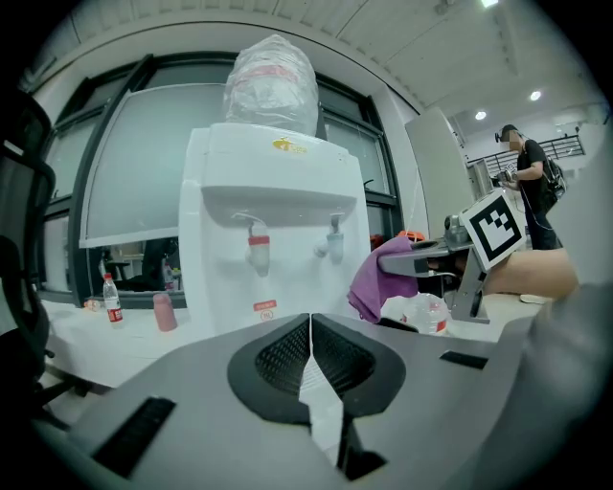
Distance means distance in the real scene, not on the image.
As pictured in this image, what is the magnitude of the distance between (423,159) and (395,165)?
30.3 centimetres

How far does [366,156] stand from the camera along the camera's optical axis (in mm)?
1247

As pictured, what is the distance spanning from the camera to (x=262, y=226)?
15.9 centimetres

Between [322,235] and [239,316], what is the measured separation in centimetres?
18.2

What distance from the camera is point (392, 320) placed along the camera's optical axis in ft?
2.16

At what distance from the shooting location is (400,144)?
1154mm

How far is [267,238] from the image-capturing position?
160 mm

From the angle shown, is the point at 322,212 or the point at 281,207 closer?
the point at 281,207

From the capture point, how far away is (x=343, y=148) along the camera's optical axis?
23.8 centimetres

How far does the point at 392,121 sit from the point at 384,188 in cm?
81.4

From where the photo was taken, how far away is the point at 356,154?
1189 millimetres

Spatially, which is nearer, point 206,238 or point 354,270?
point 206,238

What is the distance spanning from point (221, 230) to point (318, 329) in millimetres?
169

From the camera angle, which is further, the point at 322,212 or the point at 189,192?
the point at 322,212

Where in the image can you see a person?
[526,187]

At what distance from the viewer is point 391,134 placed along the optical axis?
1.22 meters

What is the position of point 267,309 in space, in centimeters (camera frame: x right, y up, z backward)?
(-5.9, -9.8, -20.2)

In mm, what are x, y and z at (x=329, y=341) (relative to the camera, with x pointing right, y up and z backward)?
(14, -60, -80)

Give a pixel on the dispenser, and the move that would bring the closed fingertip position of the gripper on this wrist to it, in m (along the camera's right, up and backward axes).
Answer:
(279,221), offset (-0.051, 0.089, -0.107)
